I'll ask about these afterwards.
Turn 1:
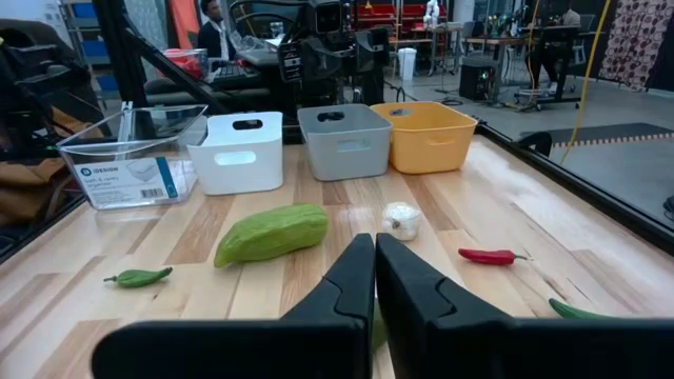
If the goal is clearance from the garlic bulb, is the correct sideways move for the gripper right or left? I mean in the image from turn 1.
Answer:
left
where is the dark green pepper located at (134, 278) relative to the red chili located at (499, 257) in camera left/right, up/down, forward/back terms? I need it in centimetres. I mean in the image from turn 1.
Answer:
left by 36.5 cm; down by 1.9 cm; back by 0.8 cm
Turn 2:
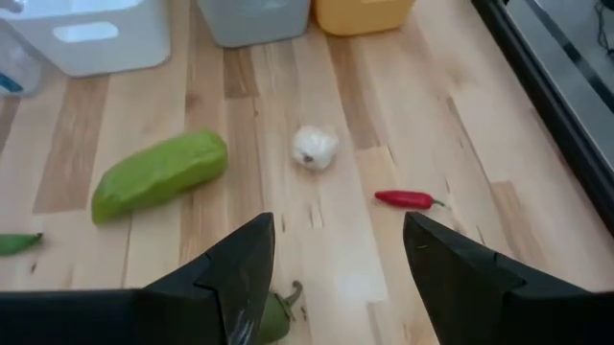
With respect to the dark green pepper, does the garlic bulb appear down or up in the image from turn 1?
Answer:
up
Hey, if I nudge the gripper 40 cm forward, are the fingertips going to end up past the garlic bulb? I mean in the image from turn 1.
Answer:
yes
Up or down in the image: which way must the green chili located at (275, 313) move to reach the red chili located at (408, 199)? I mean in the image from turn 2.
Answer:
up
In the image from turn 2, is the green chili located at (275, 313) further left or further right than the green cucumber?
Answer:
right
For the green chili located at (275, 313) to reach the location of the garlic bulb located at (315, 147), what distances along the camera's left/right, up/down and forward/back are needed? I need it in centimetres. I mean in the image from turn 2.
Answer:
right by 2.9 cm; up by 12.7 cm; forward by 5.9 cm
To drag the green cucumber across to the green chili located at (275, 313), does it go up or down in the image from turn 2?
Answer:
down
